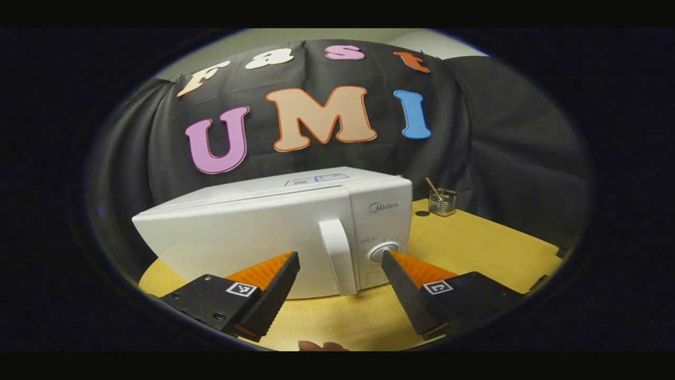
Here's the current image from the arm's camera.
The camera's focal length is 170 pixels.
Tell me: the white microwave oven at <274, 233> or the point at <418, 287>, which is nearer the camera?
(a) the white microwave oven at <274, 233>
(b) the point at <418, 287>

b

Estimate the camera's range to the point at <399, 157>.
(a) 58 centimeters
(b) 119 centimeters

a

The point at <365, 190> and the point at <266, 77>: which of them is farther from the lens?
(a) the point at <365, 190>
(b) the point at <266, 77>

b

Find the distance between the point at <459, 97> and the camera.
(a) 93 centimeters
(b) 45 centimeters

b

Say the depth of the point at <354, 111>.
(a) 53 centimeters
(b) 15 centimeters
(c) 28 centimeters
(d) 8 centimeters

a

